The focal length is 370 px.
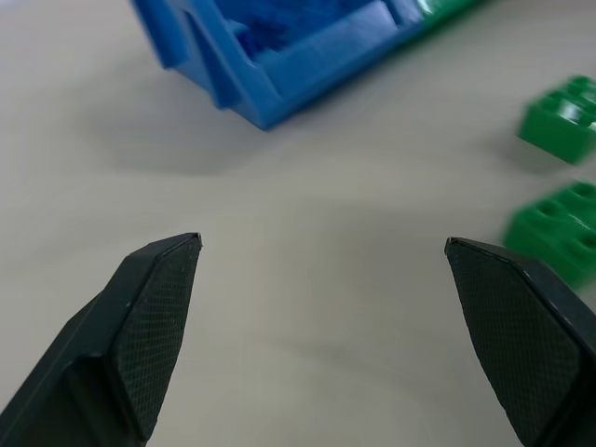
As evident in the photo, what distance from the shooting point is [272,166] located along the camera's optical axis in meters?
0.191

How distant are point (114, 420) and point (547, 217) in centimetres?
14.7

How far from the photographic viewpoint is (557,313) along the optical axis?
0.204ft

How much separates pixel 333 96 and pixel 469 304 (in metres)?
0.166

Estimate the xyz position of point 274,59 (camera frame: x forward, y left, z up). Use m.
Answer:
(0.191, 0.012, 0.087)

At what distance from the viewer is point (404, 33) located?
0.215 meters

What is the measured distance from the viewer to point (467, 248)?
0.300 feet

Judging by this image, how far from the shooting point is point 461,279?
0.307 ft

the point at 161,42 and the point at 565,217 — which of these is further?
the point at 161,42

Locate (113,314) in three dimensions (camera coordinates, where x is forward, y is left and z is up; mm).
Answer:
(62, 31, -15)

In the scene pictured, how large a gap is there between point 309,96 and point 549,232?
133 millimetres

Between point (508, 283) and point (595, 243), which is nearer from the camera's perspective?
point (508, 283)

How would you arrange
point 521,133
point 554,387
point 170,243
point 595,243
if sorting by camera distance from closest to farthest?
point 554,387, point 170,243, point 595,243, point 521,133

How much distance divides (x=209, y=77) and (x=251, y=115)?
31 mm

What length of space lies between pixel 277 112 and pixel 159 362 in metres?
0.156

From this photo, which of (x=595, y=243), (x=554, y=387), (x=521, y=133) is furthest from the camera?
(x=521, y=133)

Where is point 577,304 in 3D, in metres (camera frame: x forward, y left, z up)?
(0.064, -0.050, -0.014)

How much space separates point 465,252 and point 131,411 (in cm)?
8.1

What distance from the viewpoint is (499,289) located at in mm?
76

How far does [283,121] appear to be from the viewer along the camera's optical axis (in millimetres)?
216

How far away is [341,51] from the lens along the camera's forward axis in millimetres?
200

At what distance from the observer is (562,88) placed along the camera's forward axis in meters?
0.171
